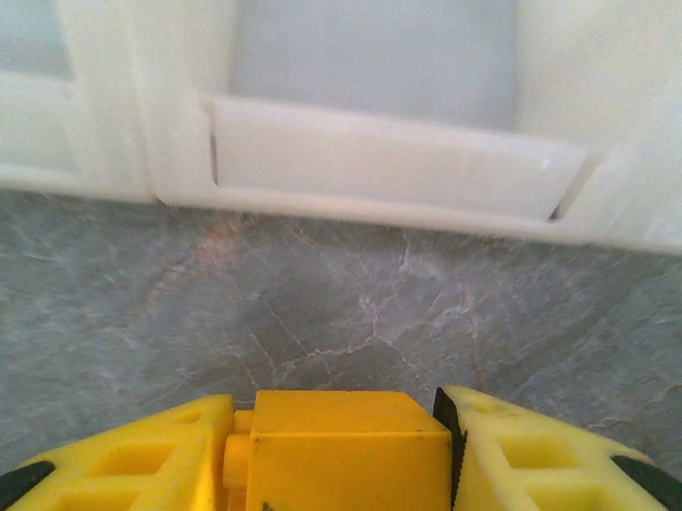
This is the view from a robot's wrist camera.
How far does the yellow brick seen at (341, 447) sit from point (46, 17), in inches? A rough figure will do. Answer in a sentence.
The straight-line distance between point (46, 17) and the yellow brick seen at (341, 447) is 6 in.
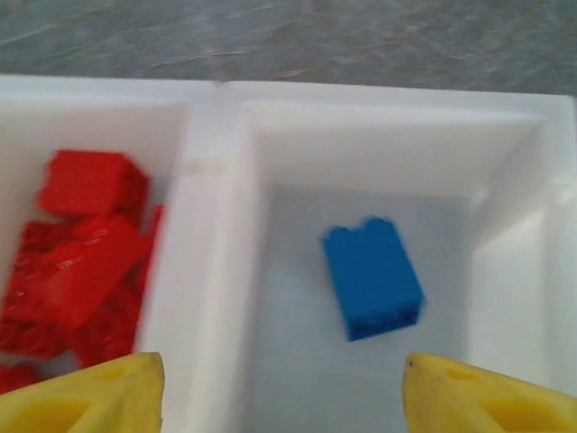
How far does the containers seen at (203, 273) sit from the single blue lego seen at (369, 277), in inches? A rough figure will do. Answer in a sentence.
The straight-line distance between the single blue lego seen at (369, 277) and the containers seen at (203, 273) is 3 in.
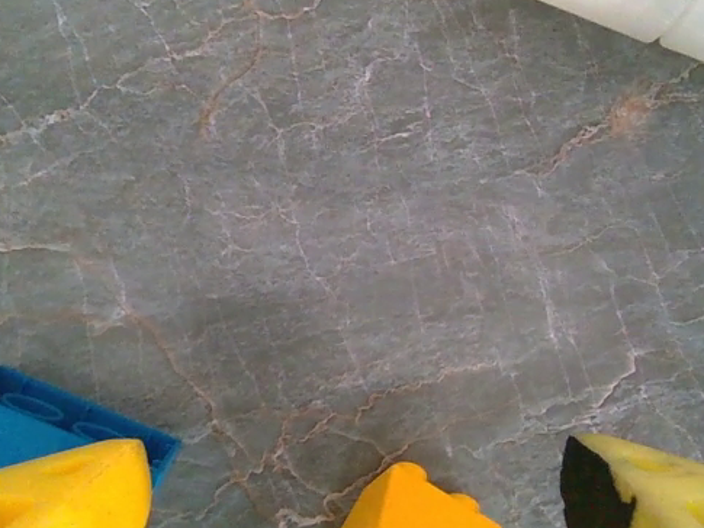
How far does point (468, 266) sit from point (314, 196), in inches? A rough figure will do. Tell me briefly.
The straight-line distance between point (314, 196) and point (468, 266) is 2 in.
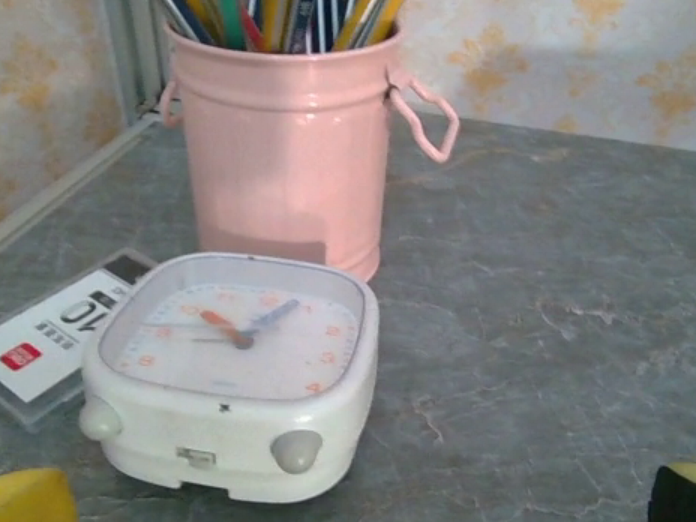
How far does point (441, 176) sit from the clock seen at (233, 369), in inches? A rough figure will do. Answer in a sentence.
The straight-line distance between the clock seen at (233, 369) and point (441, 176) is 9 in.
